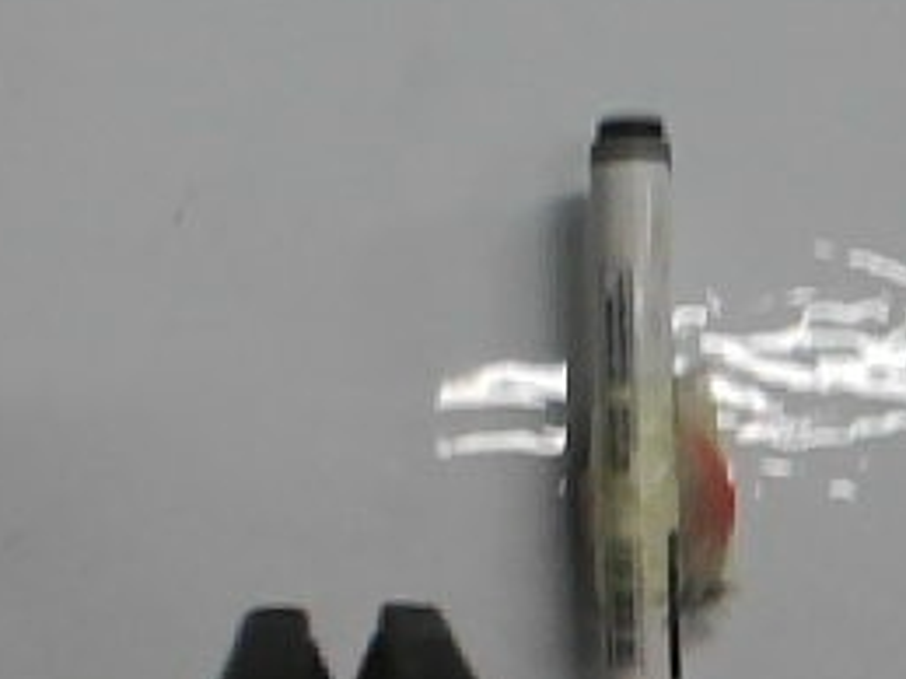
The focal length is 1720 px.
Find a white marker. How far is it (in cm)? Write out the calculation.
Pixel: (631, 162)
Opposite edges: (585, 483), (676, 482)
Size in the image = sqrt((676 - 585)**2 + (483 - 482)**2) = 91 px
True size ~ 1.6 cm
Depth = focal length * true size / size in the image = 1720 * 1.6 / 91 = 30.2 cm
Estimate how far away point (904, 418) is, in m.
0.339
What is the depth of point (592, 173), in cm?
32.5
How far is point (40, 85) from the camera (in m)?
0.345
